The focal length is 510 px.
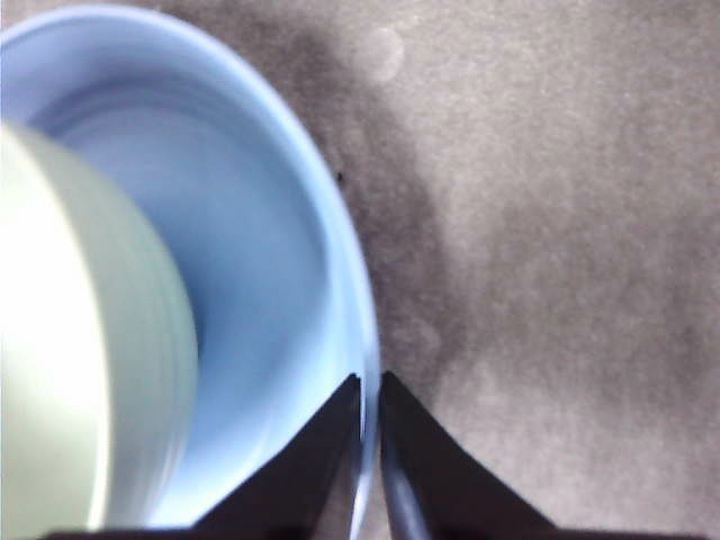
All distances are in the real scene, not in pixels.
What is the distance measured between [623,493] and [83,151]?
193 mm

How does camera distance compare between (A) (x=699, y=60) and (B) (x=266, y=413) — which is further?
(B) (x=266, y=413)

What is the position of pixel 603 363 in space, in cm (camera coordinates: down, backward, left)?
(2.3, -12.4, -5.7)

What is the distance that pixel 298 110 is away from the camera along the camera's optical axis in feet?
0.508

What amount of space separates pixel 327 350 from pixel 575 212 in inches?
2.95

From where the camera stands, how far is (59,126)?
0.176 metres

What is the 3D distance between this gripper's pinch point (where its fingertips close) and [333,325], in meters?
0.026

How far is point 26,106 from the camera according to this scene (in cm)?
17.2

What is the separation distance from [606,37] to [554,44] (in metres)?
0.012

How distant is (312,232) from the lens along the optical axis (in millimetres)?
144

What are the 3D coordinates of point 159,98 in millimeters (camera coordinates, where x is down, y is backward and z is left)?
(-54, -161, 66)

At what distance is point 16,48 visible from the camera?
160mm

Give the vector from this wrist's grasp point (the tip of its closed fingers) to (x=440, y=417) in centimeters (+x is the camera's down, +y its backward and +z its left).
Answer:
(1.1, -1.5, -1.8)

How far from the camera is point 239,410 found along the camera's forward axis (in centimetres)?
15.5

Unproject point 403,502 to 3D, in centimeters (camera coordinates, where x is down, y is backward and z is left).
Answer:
(4.2, -9.0, -0.6)

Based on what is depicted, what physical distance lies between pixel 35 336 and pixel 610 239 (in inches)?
7.08

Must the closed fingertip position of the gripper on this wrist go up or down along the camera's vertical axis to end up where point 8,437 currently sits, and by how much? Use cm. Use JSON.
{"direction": "down", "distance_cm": 2.6}

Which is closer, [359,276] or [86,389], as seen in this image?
[359,276]

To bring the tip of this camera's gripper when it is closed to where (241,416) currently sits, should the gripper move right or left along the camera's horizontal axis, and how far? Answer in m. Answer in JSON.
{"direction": "left", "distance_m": 0.040}

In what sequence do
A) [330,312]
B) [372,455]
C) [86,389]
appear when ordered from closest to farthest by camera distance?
[372,455], [330,312], [86,389]

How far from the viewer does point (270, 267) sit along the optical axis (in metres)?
0.152

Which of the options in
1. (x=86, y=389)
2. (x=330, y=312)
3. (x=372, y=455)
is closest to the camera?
(x=372, y=455)

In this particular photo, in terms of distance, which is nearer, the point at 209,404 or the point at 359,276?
the point at 359,276

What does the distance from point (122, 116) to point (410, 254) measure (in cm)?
10.8

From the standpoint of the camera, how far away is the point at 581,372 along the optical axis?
4.95 inches

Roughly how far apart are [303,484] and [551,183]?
9.4 cm

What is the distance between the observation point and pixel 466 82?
13.6 centimetres
